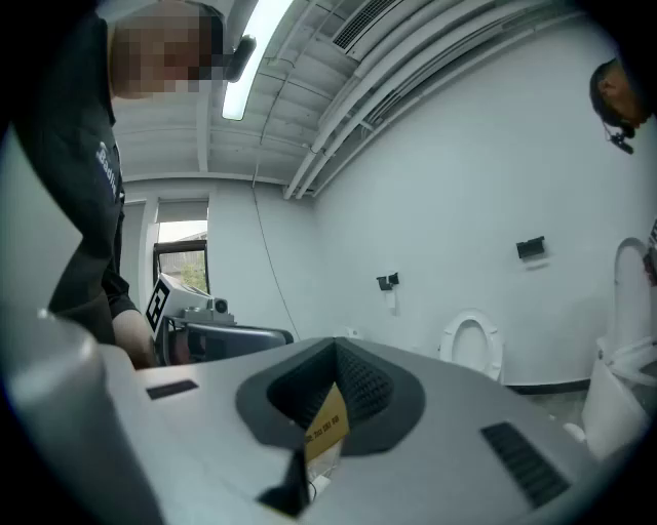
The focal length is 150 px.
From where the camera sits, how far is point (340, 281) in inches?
80.01

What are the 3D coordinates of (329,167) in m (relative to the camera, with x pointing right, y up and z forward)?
(-0.046, 1.378, 2.094)

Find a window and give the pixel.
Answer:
[183,270]

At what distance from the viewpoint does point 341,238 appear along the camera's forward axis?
6.445 feet

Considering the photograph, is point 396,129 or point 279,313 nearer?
point 396,129

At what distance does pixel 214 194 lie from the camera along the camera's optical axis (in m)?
1.69

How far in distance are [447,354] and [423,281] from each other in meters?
0.61

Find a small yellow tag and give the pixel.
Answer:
(326, 420)

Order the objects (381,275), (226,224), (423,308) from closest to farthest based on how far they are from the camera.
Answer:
1. (423,308)
2. (381,275)
3. (226,224)

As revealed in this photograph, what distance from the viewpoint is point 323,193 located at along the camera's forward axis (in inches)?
87.55

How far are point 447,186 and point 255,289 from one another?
7.051 ft

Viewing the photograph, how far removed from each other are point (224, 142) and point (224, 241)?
1.22m

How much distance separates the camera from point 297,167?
2.11 m

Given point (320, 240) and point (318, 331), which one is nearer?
point (318, 331)

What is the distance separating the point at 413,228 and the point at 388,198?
39.0cm

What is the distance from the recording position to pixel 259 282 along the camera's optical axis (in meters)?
1.77

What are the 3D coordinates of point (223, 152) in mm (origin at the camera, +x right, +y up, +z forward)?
(-1367, 1363, 1471)

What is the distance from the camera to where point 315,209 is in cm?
242.0

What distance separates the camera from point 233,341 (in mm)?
109
